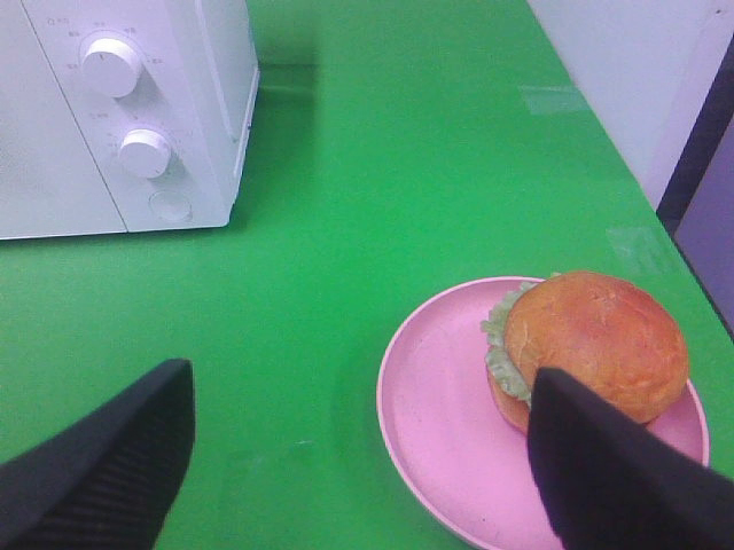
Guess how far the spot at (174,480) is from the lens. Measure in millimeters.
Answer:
That's 107mm.
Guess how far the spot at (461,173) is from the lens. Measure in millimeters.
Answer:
That's 591mm.
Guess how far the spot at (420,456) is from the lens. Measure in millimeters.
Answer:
That's 377mm.
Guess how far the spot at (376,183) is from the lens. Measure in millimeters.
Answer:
That's 585mm.
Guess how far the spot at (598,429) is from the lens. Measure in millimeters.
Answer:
That's 97mm.
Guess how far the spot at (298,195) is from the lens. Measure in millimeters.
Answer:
That's 577mm.
